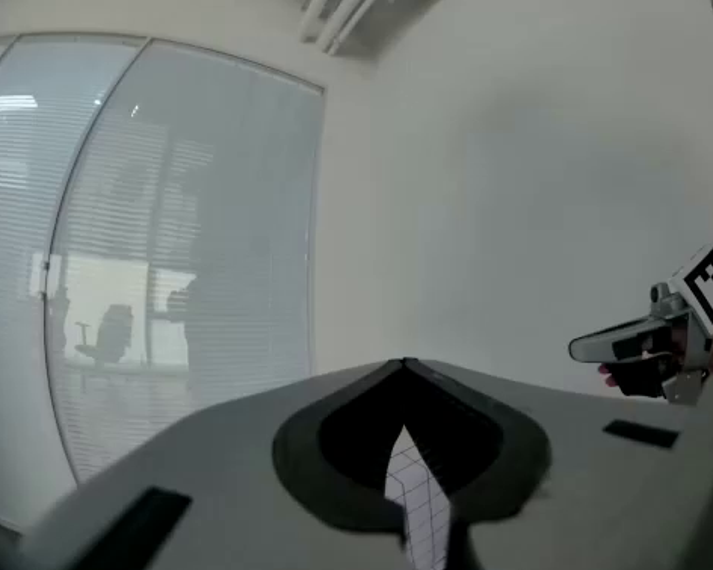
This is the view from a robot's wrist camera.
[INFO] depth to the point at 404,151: 923 mm
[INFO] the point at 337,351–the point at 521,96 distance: 1186 mm
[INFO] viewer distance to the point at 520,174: 477 mm
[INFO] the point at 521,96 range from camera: 426 mm
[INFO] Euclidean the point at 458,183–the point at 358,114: 929 mm
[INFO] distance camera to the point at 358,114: 1165 mm
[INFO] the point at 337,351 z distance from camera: 1016 mm
